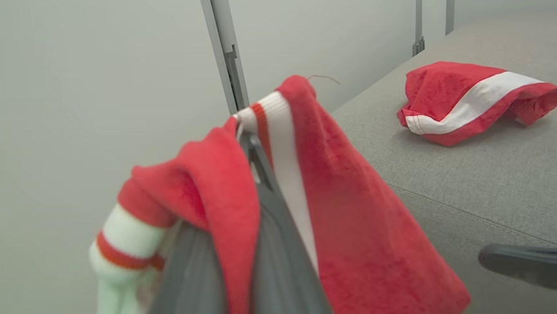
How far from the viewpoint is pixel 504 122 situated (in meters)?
0.490

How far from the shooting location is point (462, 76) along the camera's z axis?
1.521 feet

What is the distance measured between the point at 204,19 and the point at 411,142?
484 mm

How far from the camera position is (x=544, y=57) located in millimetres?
648

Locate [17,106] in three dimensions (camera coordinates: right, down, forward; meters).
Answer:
(-0.410, -0.077, 0.441)

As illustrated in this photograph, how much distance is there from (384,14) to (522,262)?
1.322m

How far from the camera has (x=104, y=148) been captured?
0.565 m

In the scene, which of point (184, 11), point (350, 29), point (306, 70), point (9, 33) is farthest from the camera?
point (350, 29)

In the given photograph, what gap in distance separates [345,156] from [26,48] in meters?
0.548

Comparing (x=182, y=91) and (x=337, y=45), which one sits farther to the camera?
(x=337, y=45)

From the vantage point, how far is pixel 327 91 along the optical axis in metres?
1.081

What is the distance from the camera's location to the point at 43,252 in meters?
0.531

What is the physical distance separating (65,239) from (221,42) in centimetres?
52.3

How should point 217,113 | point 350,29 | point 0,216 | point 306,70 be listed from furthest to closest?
point 350,29, point 306,70, point 217,113, point 0,216

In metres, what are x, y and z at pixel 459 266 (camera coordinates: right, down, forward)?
(0.221, 0.133, 0.418)

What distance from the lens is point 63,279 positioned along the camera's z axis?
0.571 meters

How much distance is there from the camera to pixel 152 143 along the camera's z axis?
0.638 meters

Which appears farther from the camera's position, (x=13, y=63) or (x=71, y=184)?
(x=71, y=184)

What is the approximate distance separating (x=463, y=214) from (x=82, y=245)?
2.071 feet

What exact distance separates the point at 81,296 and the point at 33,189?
0.251 metres

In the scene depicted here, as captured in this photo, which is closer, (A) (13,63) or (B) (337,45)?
(A) (13,63)

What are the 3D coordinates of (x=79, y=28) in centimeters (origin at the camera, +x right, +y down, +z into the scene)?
(-33.6, -21.6, 47.6)

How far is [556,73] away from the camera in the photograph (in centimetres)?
58.0
